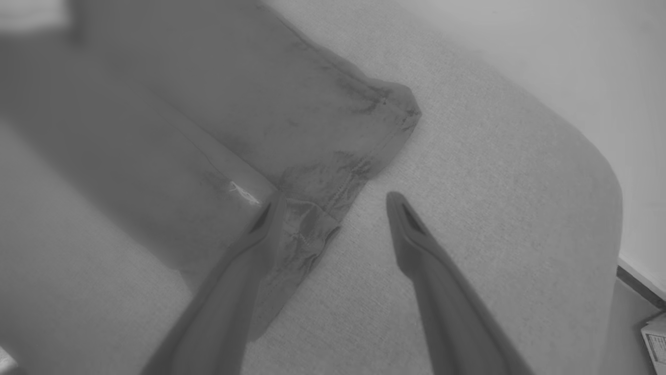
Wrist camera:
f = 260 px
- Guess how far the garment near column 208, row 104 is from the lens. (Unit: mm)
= 212
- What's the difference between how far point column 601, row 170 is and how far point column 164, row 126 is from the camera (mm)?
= 102
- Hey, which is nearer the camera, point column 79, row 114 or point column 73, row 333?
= point column 73, row 333
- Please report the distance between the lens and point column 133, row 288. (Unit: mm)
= 176
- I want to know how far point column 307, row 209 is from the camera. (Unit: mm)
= 197
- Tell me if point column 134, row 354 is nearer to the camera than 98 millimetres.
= No.
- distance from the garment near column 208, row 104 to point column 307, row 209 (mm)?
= 122
